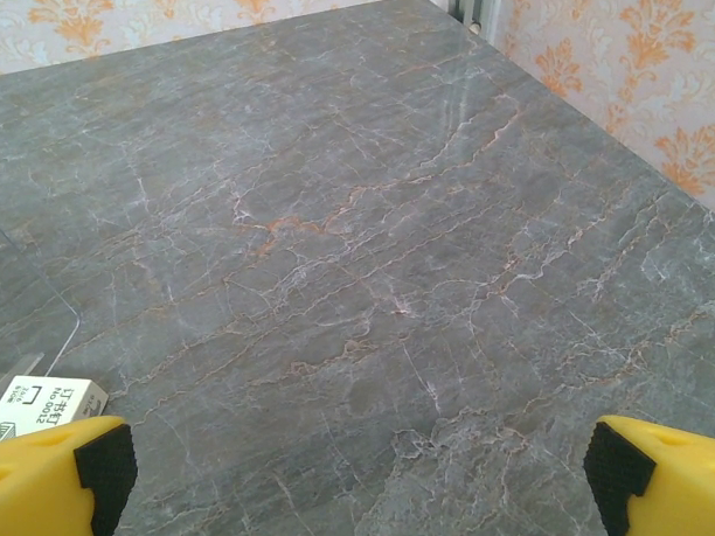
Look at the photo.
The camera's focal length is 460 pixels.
Input: Between the spot at (687,467) and the spot at (584,328), which is further from where the shot was taken?
Output: the spot at (584,328)
Input: The spot at (564,354) — depth (cm)?
Output: 18.0 cm
Input: camera-to-spot at (243,60) minus camera-to-spot at (573,534) (cm)?
Output: 22.0 cm
Input: Estimate the distance between the camera and the spot at (709,146). Report lengths in cm.
Output: 28.7 cm
